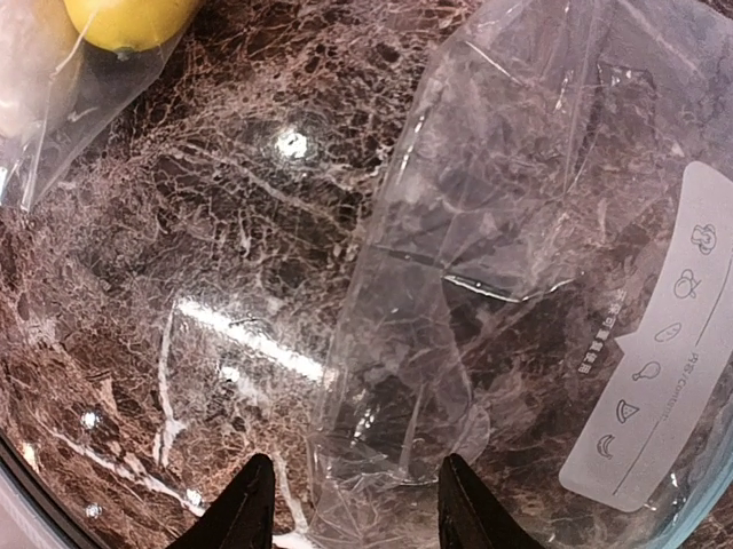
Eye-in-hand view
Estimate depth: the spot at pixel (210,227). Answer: 12.0cm
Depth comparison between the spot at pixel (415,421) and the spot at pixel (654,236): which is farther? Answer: The spot at pixel (415,421)
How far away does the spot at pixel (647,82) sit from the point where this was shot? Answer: 7.9cm
